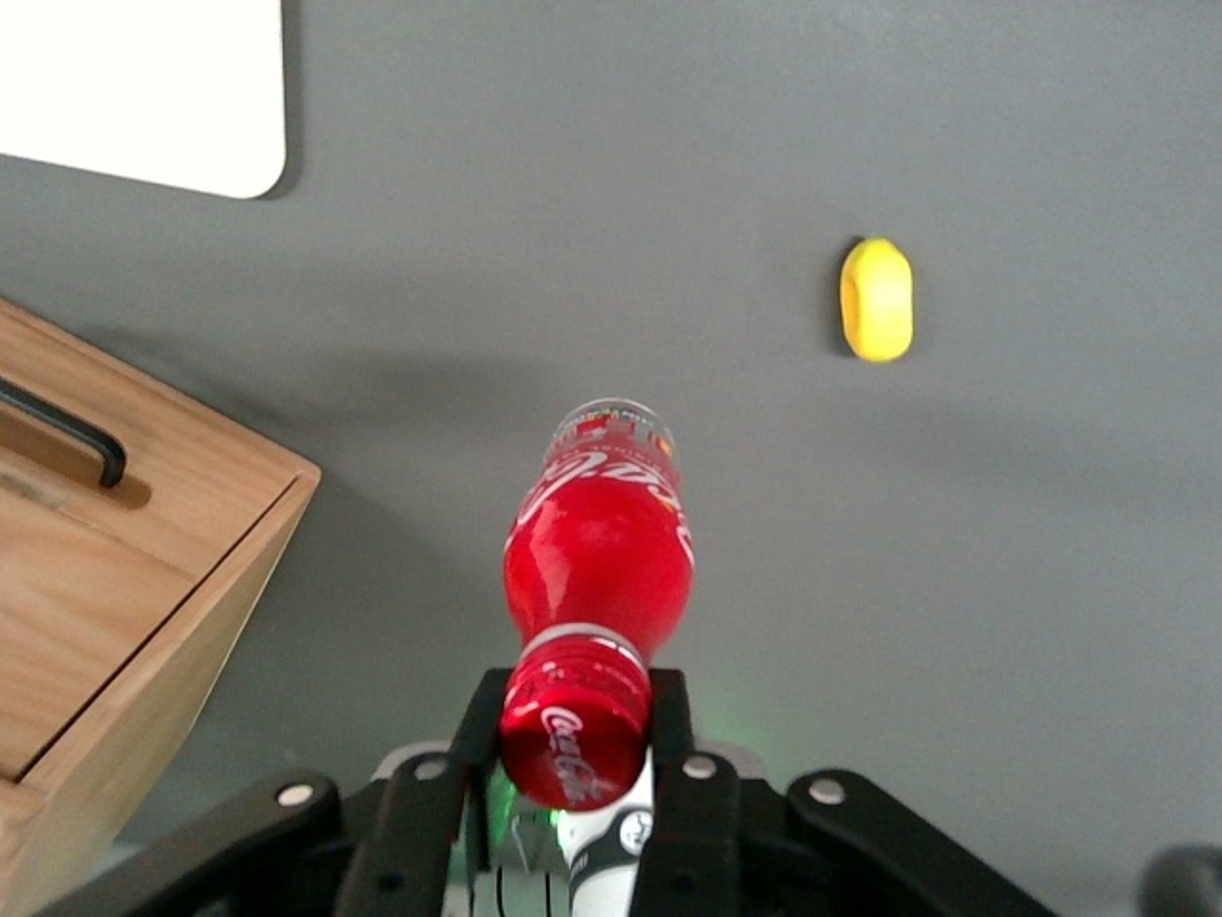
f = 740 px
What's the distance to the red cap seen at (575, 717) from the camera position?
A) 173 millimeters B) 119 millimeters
B
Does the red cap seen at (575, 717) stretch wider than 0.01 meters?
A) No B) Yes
B
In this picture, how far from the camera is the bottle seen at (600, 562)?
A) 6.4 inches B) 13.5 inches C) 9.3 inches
A
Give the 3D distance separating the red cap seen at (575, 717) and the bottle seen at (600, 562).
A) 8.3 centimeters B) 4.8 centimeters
B
